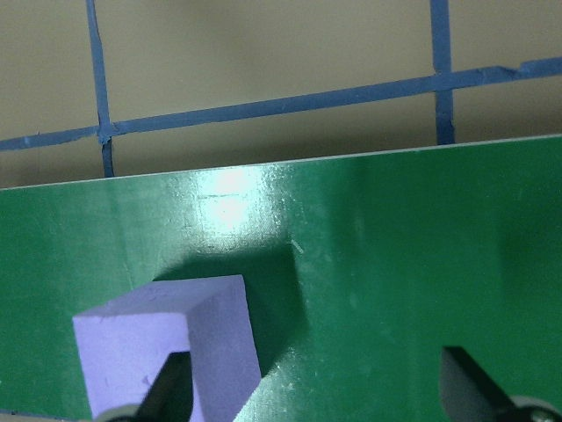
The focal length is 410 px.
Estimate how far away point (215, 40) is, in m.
0.28
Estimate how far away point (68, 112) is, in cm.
31.9
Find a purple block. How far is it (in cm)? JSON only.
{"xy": [127, 336], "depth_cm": 17.8}
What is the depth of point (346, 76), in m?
0.26
